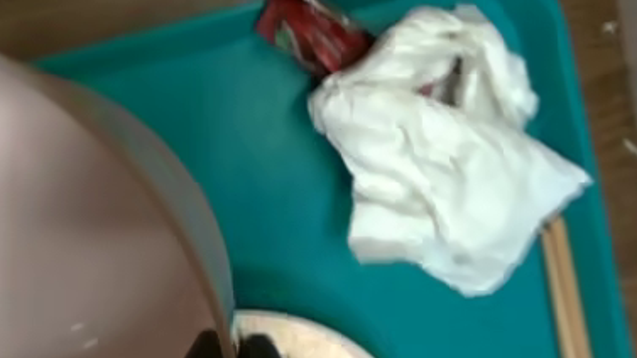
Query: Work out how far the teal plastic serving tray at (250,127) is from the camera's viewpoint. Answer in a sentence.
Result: The estimated depth of the teal plastic serving tray at (250,127) from the camera is 26.4 cm.
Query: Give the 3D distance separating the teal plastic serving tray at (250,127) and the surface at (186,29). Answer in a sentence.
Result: The surface at (186,29) lies at a distance from the teal plastic serving tray at (250,127) of about 5.5 cm.
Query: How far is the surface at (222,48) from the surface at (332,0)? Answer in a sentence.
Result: A string stretched from the surface at (222,48) to the surface at (332,0) would measure 5.6 cm.
